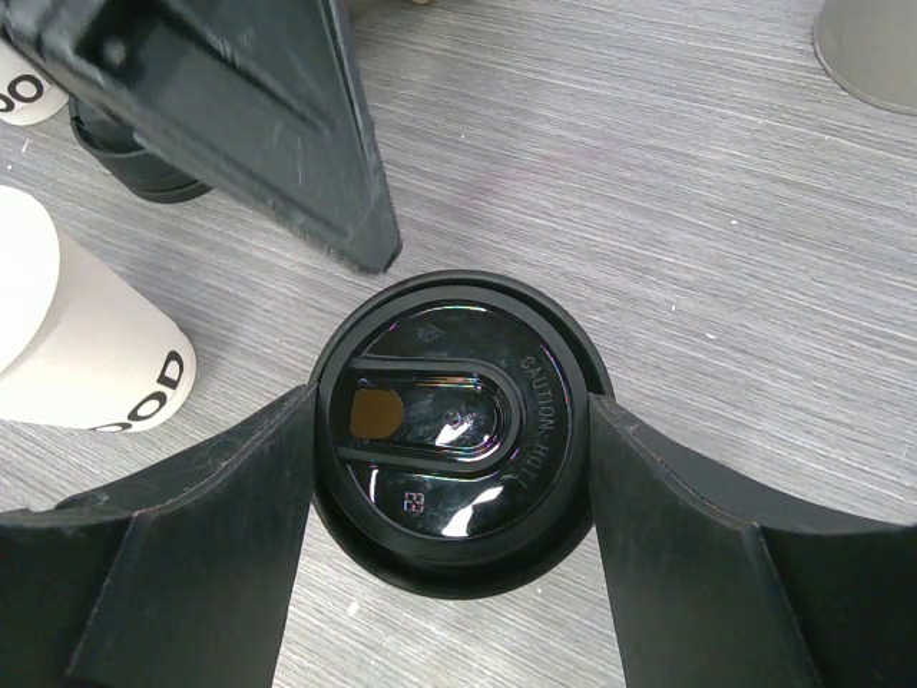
Prompt: How far must the fingertips go to be at the black lid at (456, 380) in cm? Just the number.
Response: 1.0

